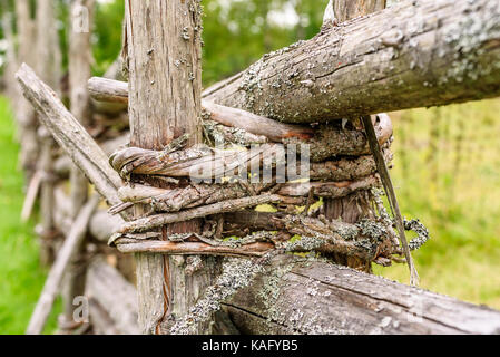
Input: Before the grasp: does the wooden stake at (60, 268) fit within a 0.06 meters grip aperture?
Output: Yes
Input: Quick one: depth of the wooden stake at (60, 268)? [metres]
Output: Around 1.54 meters
